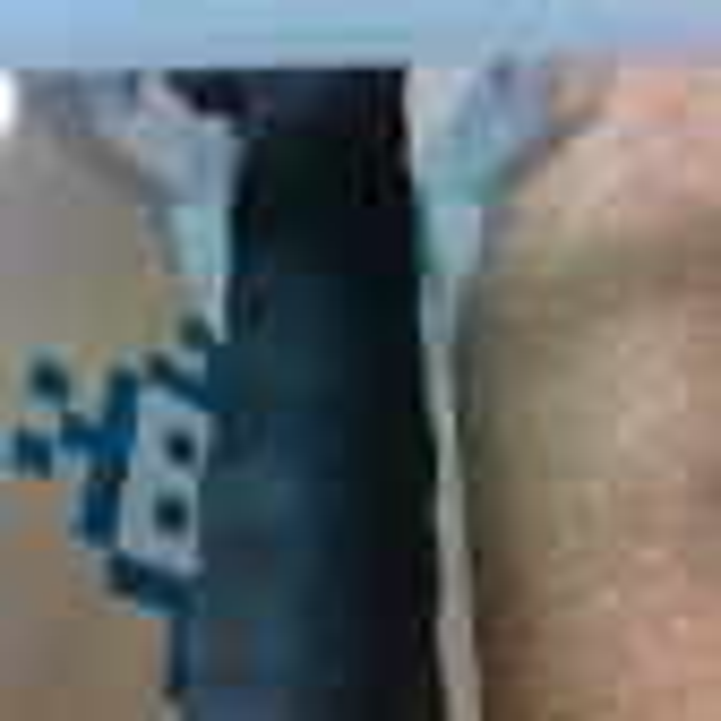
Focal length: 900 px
Relative to the camera, the point at 690,81 sits at a depth of 303 millimetres.
Seen from the camera, the point at 639,236 lies at a depth of 287 millimetres.
The point at 699,381 lies at a distance from the point at 639,236 of about 60 millimetres.
